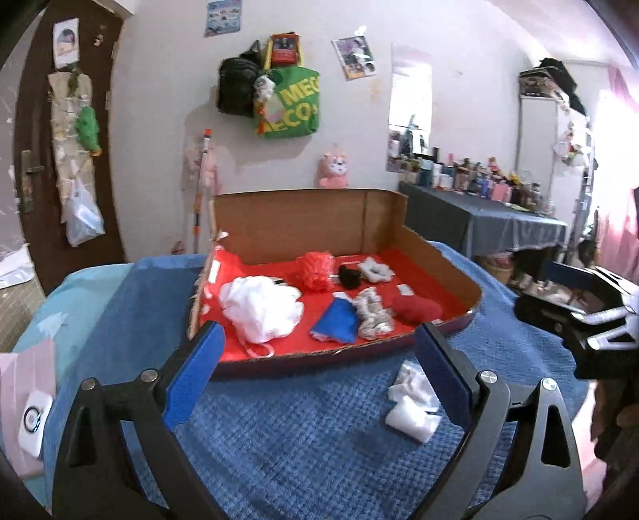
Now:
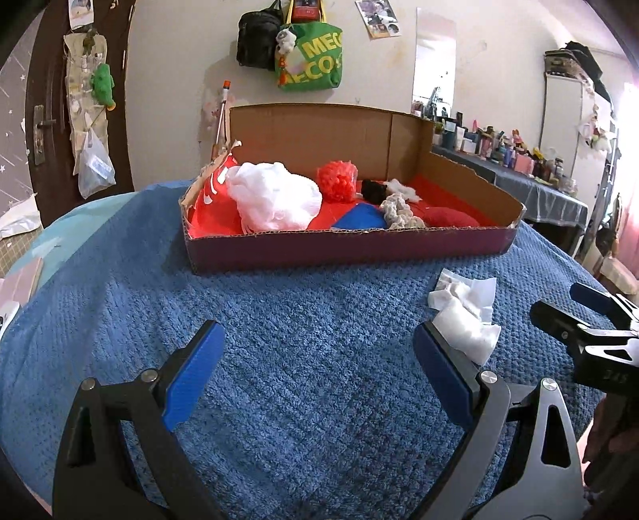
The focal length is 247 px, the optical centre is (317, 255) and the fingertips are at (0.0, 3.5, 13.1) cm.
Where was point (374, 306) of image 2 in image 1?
[346, 402]
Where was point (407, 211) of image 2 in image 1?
[377, 304]
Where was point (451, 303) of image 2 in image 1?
[403, 402]
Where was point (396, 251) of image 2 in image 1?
[365, 353]
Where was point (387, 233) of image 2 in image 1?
[355, 349]
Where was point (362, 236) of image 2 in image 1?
[335, 353]
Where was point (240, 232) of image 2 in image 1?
[237, 342]
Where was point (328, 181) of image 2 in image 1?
[308, 277]
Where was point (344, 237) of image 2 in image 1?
[321, 356]
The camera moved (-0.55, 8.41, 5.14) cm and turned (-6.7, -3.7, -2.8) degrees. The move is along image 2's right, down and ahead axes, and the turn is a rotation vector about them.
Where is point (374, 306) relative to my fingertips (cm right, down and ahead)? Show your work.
Same point in image 1: (346, 402)
Lens distortion: too large to triangulate
Estimated depth ~ 17.5 cm
Right of the camera ~ 4.2 cm
Down from the camera ~ 3.8 cm
Offset = (right, down, depth) - fingertips = (4.2, 3.8, 17.5) - (0.0, 3.5, 13.1) = (4.2, 0.3, 4.4) cm
Between the fingers? no
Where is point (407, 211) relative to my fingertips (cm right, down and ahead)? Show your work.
Same point in image 1: (377, 304)
Lens distortion: too large to triangulate
Estimated depth ~ 27.5 cm
Right of the camera ~ 10.7 cm
Down from the camera ~ -5.2 cm
Offset = (right, down, depth) - fingertips = (10.7, -5.2, 27.5) - (0.0, 3.5, 13.1) = (10.7, -8.7, 14.4) cm
Between the fingers? no
